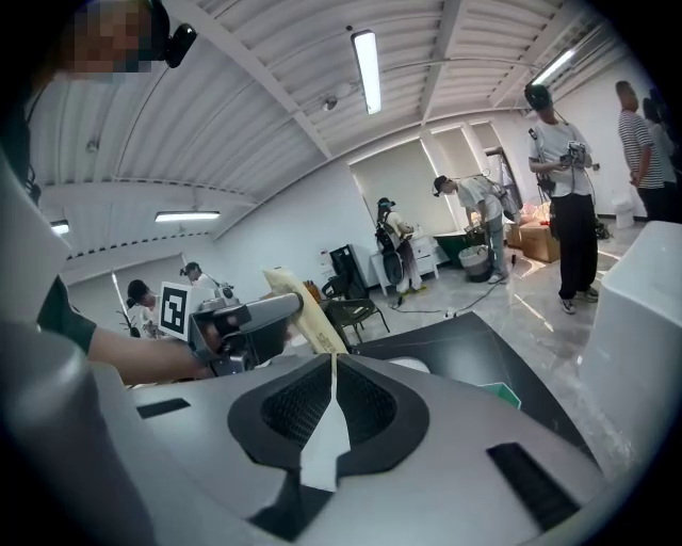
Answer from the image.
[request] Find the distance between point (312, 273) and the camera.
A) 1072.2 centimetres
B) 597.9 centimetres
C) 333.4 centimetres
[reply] C) 333.4 centimetres
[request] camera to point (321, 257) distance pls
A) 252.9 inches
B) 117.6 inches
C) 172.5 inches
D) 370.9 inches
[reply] B) 117.6 inches
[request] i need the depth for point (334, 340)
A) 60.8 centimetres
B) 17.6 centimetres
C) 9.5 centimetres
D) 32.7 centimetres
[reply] B) 17.6 centimetres
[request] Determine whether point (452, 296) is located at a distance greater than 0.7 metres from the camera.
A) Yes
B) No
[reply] A) Yes
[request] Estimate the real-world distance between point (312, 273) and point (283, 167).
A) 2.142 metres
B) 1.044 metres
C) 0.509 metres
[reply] A) 2.142 metres
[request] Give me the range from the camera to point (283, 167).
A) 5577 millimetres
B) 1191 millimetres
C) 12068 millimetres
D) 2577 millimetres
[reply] D) 2577 millimetres
